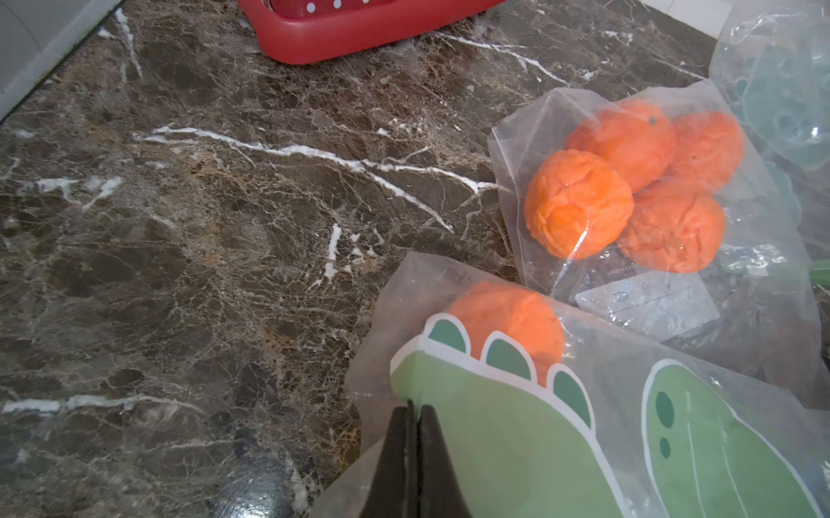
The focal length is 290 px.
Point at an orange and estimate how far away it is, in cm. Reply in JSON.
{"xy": [577, 202], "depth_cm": 19.0}
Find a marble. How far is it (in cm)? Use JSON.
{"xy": [223, 189], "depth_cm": 20.5}
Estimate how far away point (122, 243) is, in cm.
18.2
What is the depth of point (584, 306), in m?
0.231
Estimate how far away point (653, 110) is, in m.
0.213
